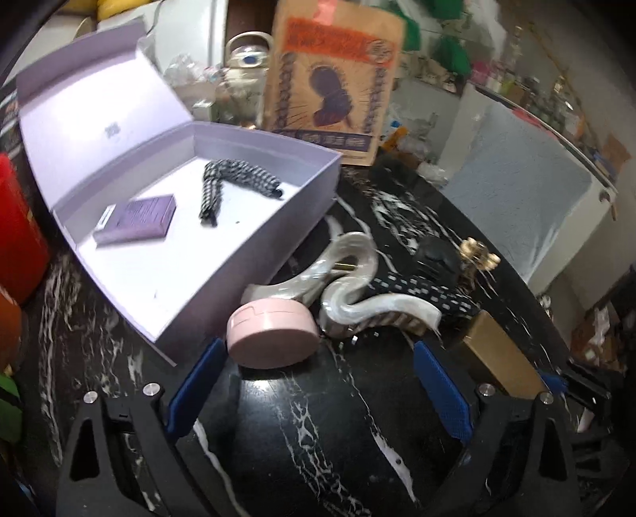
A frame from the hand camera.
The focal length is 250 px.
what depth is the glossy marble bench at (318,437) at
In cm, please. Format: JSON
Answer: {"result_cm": 11.9}
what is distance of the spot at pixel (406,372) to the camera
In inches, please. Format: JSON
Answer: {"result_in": 5.9}
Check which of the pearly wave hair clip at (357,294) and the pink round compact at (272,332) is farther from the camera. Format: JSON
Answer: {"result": "pearly wave hair clip"}
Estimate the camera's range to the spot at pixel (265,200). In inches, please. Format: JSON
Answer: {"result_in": 9.6}
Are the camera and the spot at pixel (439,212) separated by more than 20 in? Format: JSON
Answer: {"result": false}
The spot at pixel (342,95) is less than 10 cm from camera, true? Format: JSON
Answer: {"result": false}
